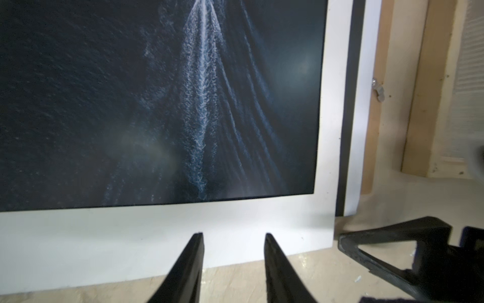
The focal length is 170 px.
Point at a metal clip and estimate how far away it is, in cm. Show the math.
Position in the image: (377, 86)
Edges: (372, 78), (384, 100)
Apparent size = sqrt((384 - 372)^2 + (100 - 78)^2) = 25 px
Physical size ≈ 2.3 cm
Distance from the camera = focal length * physical size / apparent size = 170 * 2.3 / 25 = 15.6 cm
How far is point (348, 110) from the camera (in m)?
0.15
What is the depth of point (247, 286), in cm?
15.0
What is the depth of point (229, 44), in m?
0.12
